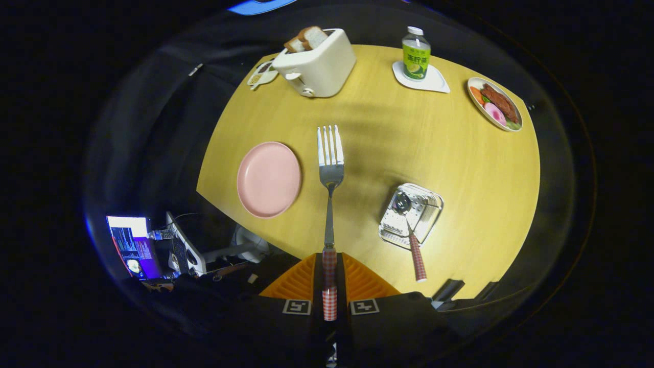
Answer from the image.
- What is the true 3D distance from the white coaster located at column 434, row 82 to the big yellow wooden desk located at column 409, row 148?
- Around 9.3 in
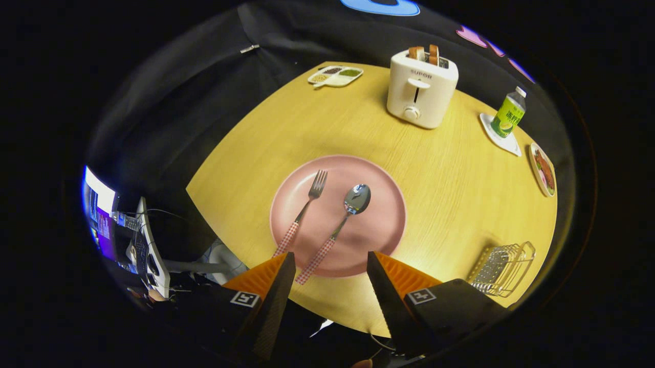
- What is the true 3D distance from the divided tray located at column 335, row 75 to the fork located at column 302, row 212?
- Around 19.9 in
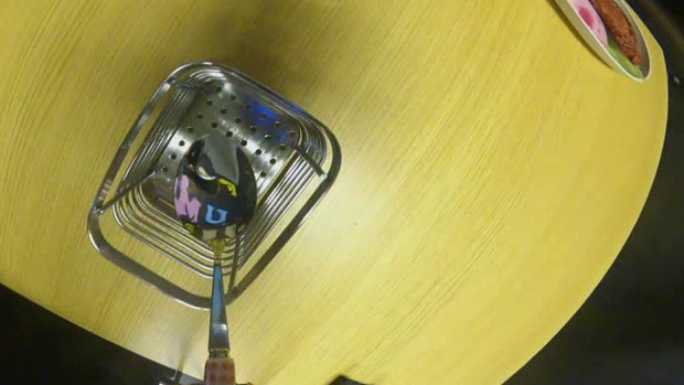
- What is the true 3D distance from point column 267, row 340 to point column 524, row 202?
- Around 9.9 in
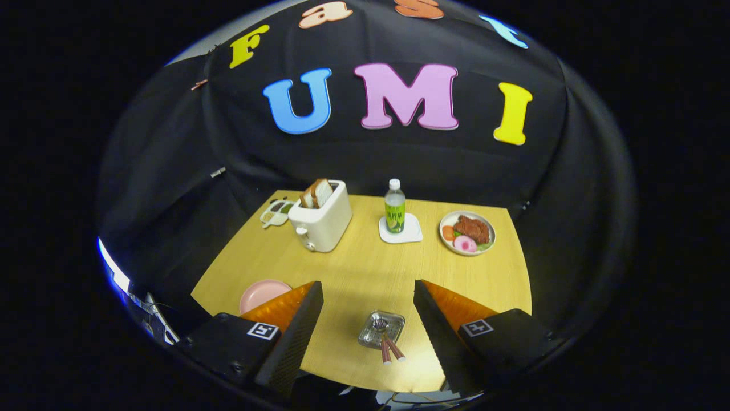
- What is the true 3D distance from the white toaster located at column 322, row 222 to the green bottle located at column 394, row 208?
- Around 8.0 in
